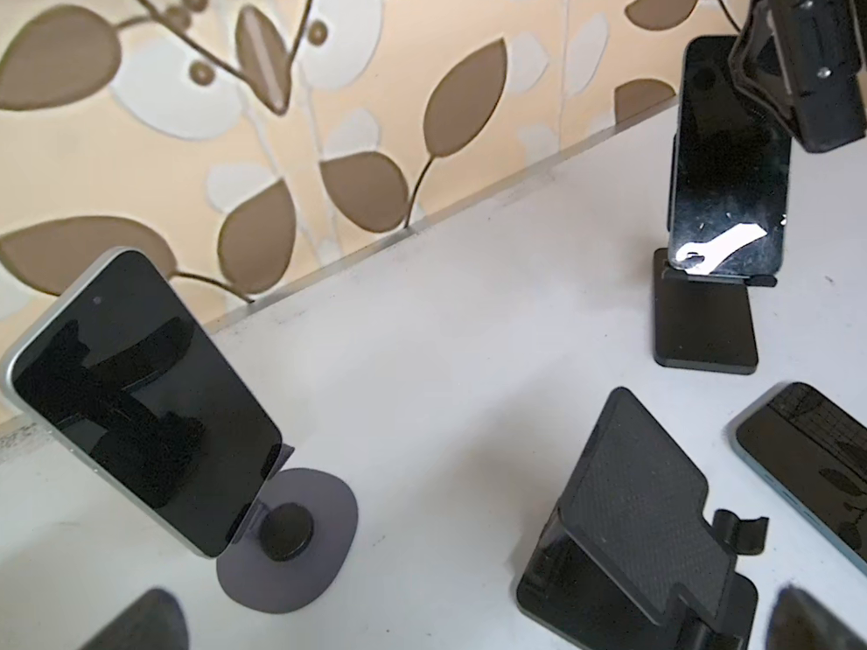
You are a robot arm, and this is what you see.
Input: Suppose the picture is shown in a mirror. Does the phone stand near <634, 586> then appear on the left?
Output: yes
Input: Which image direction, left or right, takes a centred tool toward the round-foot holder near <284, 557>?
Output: left
